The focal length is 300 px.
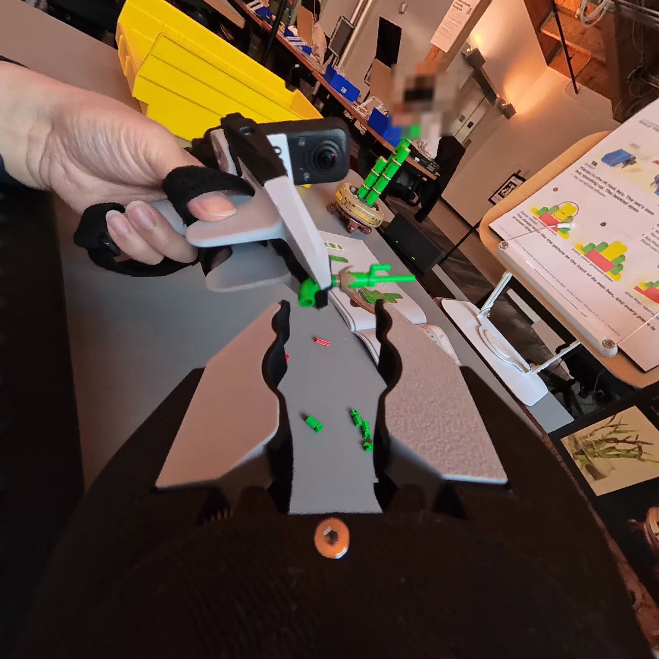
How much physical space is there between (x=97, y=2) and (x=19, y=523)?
2.108m

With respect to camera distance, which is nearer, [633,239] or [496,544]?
[496,544]

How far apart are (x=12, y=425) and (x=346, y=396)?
0.660 ft

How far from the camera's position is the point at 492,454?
0.218 feet

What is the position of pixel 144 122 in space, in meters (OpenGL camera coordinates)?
(-0.094, 0.106, -0.157)

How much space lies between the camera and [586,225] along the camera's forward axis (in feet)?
1.367

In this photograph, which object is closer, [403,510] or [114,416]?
[403,510]

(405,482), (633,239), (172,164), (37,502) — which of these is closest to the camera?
(405,482)

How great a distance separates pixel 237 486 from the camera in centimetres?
6.5

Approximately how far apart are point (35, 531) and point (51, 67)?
49.9cm

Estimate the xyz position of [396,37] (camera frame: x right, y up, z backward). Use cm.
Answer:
(44.2, 190.5, -194.5)

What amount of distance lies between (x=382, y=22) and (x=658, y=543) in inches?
112.05

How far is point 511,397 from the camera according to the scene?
1.487ft

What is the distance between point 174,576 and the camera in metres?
0.047

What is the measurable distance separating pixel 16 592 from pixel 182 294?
0.183 metres

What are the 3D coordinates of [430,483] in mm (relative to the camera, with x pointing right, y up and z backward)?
(22, -33, -64)

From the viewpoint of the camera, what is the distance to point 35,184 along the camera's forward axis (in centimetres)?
18.6

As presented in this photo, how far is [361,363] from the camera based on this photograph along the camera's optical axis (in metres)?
0.308

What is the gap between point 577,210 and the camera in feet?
1.399

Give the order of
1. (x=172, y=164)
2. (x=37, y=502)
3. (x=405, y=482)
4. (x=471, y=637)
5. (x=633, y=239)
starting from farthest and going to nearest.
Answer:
(x=633, y=239)
(x=172, y=164)
(x=37, y=502)
(x=405, y=482)
(x=471, y=637)

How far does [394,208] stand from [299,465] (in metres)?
4.453

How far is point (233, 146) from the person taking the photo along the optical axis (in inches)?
6.73

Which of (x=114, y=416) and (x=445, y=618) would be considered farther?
(x=114, y=416)
